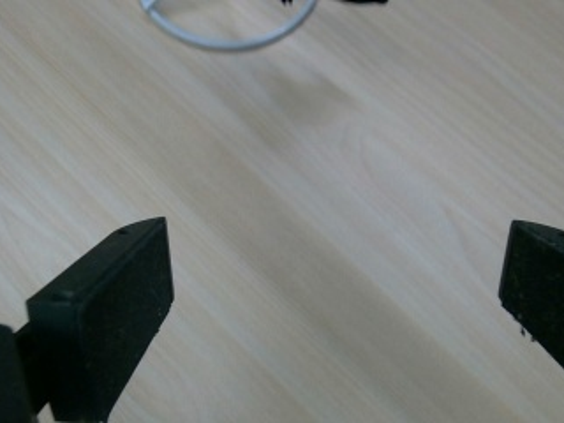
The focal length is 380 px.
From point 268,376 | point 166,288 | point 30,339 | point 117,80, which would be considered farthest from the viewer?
point 117,80

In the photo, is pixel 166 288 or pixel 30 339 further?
pixel 166 288

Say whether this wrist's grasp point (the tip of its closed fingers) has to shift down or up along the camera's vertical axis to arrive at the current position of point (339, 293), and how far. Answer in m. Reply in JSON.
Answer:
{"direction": "down", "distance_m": 0.041}

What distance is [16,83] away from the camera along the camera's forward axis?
0.261 m

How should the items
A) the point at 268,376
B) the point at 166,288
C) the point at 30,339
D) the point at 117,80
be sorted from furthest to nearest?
1. the point at 117,80
2. the point at 268,376
3. the point at 166,288
4. the point at 30,339

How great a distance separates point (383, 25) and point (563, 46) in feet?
0.457

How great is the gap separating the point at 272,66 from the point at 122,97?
10.3cm

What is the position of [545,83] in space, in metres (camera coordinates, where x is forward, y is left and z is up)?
(0.271, -0.194, 0.094)

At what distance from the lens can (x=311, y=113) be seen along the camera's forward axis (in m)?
0.259

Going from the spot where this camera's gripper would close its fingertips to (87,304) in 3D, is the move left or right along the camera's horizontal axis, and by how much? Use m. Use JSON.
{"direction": "left", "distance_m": 0.046}

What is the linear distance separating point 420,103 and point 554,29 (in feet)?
0.430

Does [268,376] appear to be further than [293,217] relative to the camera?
No

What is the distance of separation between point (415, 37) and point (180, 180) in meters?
0.197

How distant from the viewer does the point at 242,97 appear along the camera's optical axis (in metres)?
0.261

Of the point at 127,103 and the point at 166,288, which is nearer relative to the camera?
the point at 166,288

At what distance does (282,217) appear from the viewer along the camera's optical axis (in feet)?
0.791

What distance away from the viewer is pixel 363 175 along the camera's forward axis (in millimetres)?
249

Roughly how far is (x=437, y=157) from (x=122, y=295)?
23.1 cm

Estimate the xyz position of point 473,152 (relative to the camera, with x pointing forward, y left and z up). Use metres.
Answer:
(0.255, -0.131, 0.040)

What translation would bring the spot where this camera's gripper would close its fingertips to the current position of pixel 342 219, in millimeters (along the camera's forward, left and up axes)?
(129, -24, 4)

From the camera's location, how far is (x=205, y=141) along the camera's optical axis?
25.3 cm

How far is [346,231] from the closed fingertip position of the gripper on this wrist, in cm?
13.0

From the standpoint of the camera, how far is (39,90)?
0.260m

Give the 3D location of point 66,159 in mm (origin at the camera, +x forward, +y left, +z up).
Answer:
(249, 137, 33)

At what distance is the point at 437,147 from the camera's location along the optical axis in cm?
25.5

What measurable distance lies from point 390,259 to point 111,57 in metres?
0.232

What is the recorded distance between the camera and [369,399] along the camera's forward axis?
21.7 centimetres
